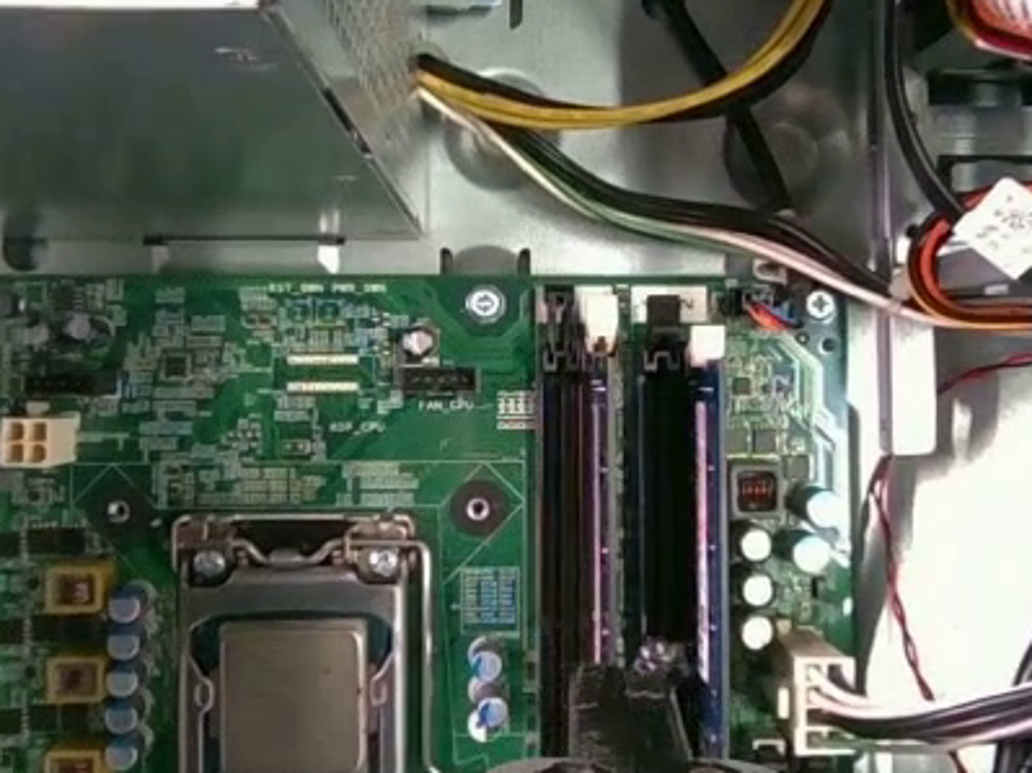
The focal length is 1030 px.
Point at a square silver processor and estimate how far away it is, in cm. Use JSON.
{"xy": [290, 670], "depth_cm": 20.8}
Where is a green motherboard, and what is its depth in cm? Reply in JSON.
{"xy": [130, 567], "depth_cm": 21.3}
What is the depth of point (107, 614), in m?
0.211
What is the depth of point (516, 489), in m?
0.219
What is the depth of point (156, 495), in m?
0.214
